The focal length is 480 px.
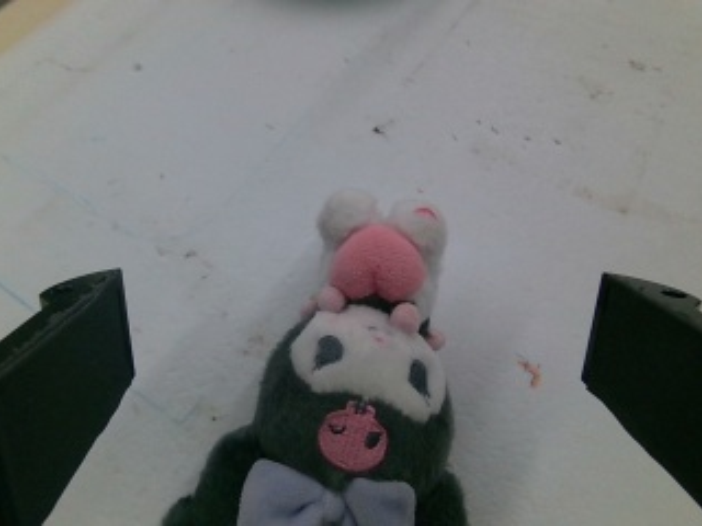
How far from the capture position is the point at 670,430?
82 mm

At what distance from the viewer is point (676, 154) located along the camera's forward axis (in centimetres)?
24.1

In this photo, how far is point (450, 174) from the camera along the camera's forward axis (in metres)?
0.237

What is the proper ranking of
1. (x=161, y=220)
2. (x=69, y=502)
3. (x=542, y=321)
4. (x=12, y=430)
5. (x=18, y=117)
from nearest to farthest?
(x=12, y=430), (x=69, y=502), (x=542, y=321), (x=161, y=220), (x=18, y=117)

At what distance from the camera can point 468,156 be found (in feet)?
0.795

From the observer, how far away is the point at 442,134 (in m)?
0.249

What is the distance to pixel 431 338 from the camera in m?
0.172

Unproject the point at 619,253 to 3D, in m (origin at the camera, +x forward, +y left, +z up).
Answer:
(0.215, -0.115, 0.004)

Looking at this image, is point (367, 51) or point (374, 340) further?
point (367, 51)

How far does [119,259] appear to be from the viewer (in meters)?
0.216

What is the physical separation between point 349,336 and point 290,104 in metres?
0.166

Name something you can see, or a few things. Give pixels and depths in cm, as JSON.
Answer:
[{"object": "lilac bow", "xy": [297, 498], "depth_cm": 12.7}]

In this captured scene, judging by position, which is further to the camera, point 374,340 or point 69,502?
point 69,502

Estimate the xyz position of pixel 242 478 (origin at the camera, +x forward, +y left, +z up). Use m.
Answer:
(0.136, 0.032, -0.063)

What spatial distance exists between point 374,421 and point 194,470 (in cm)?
8.3

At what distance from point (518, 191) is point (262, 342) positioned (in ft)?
0.454

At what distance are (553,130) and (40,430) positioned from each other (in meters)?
0.254

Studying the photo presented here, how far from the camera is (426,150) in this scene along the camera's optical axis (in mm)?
244
